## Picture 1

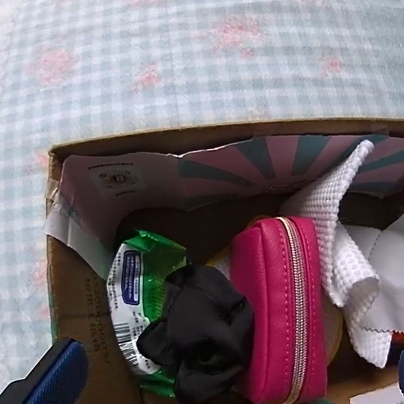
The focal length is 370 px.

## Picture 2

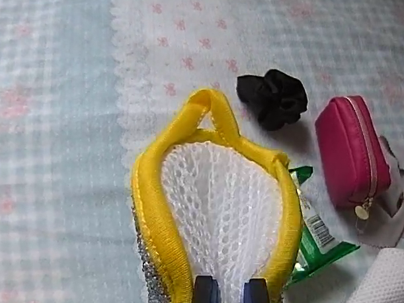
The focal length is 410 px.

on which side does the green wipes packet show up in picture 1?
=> left
